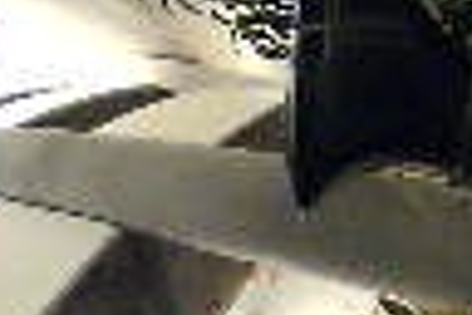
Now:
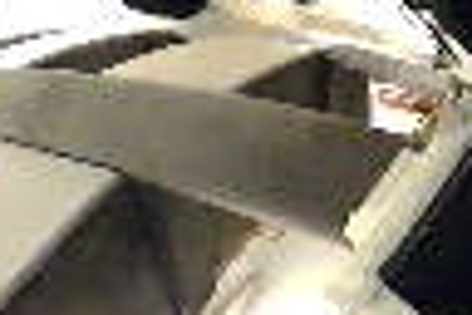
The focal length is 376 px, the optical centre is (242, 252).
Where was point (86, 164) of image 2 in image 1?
[84, 219]
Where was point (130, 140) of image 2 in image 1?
[128, 193]
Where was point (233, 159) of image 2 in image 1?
[229, 205]
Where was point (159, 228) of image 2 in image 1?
[160, 279]
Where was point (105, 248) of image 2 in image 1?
[109, 299]
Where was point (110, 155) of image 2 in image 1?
[109, 209]
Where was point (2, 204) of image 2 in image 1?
[7, 259]
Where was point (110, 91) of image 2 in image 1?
[106, 146]
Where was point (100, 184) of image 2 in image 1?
[100, 239]
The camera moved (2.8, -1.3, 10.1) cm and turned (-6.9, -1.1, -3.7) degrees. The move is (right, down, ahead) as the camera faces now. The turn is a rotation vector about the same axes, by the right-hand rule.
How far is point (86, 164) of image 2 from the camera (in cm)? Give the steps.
Same point in image 1: (84, 219)
Lens distortion: too large to triangulate
Estimated depth ≈ 213.6 cm
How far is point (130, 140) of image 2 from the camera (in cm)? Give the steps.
Same point in image 1: (128, 193)
Lens distortion: too large to triangulate
Estimated depth ≈ 197.5 cm
